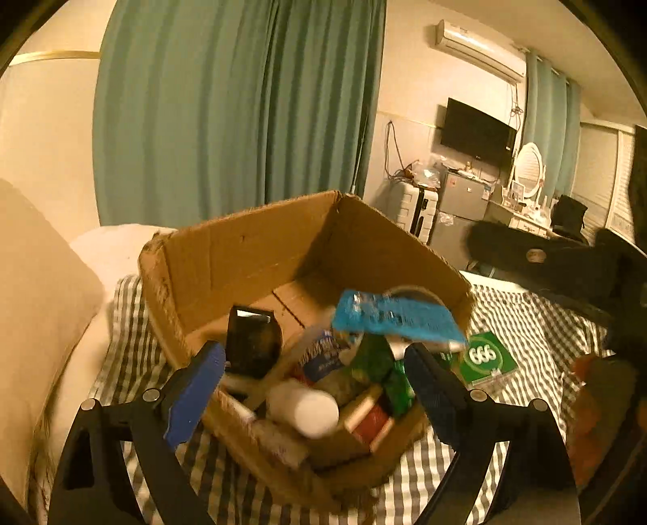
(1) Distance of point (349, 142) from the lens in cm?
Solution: About 179.9 centimeters.
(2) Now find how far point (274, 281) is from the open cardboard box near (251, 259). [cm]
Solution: About 7.1 centimeters.
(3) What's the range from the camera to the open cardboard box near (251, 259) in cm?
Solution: About 27.5 centimeters.
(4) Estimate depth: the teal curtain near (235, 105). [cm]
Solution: About 133.0 centimeters.
